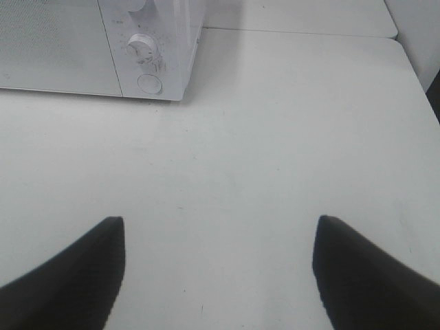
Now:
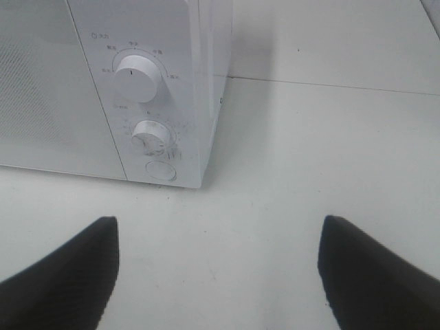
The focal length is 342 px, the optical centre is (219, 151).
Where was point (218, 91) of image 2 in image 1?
[195, 31]
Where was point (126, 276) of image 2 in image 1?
[126, 160]
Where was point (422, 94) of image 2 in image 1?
[363, 36]
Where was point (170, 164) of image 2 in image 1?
[157, 77]
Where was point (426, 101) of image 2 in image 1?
[366, 41]
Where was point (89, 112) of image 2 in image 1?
[93, 28]
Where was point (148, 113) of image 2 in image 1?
[139, 26]
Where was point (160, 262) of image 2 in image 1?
[152, 151]
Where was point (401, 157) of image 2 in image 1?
[342, 79]
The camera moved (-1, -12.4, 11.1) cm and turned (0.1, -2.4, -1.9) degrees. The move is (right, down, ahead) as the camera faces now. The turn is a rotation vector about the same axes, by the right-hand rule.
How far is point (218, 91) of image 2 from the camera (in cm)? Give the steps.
In image 1: (195, 31)
Lens distortion: small
Without the rotation = (195, 31) rotated by (-0.1, 2.4, 1.9) degrees = (213, 31)
Parallax in y = 31 - 91 = -60 px
Pixels from centre = 31 - 151 = -120 px
Depth = (focal length × move down - pixels from centre × move ahead) / parallax = (342 × (-12.4) - (-120) × 11.1) / (-60) = (-4240.8 - (-1332)) / (-60) = -2908.8 / (-60) = 48.5 cm
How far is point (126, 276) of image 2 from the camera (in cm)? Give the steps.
In image 1: (126, 160)
Lens distortion: small
Without the rotation = (126, 160) rotated by (-0.1, 2.4, 1.9) degrees = (141, 158)
Parallax in y = 158 - 276 = -118 px
Pixels from centre = 158 - 151 = 7 px
Depth = (focal length × move down - pixels from centre × move ahead) / parallax = (342 × (-12.4) - 7 × 11.1) / (-118) = (-4240.8 - 77.7) / (-118) = -4318.5 / (-118) = 36.6 cm
